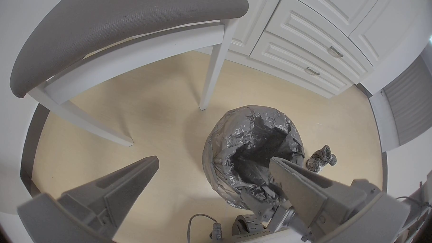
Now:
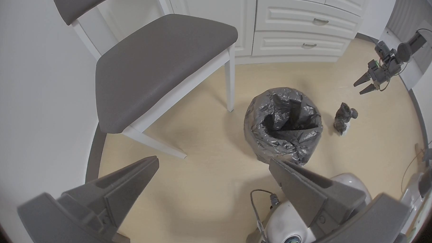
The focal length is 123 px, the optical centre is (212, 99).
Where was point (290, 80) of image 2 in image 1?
[279, 99]
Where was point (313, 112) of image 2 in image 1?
[296, 149]
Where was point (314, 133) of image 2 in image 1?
hidden
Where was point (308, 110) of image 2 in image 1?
[292, 145]
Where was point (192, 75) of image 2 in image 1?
[151, 40]
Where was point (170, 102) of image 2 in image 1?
[104, 73]
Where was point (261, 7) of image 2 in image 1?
[283, 7]
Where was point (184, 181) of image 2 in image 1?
hidden
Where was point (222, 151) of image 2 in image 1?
[176, 154]
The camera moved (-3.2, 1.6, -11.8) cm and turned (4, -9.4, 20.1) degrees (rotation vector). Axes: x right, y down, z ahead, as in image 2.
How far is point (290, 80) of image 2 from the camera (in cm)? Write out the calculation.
Same point in image 1: (279, 99)
Lens distortion: too large to triangulate
Depth by eye ≈ 70.4 cm
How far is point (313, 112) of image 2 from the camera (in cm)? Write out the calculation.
Same point in image 1: (296, 149)
Lens distortion: too large to triangulate
Depth by eye ≈ 34.4 cm
